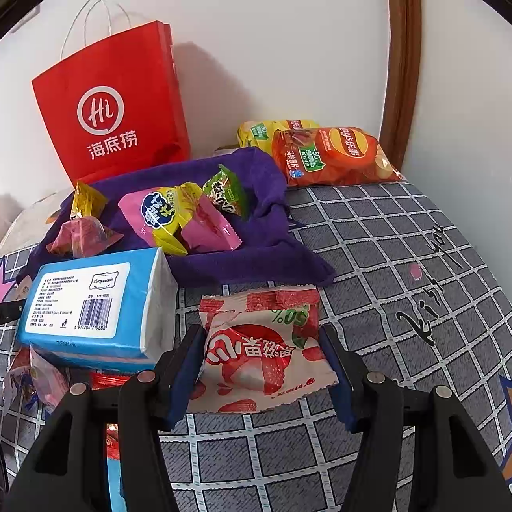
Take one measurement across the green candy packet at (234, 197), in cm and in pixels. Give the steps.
Actual size ~ 5.9 cm
Edges: (210, 178), (249, 209)
Size in the image = sqrt((249 - 210)**2 + (209 - 178)**2) = 50 px
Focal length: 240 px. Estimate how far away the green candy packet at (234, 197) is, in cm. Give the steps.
Distance from the camera = focal length * actual size / size in the image = 240 * 5.9 / 50 = 28.3 cm
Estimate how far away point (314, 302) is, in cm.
11.2
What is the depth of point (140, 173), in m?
0.326
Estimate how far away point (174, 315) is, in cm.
20.0
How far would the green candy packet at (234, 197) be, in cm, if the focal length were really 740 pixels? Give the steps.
Distance from the camera = focal length * actual size / size in the image = 740 * 5.9 / 50 = 87.3 cm
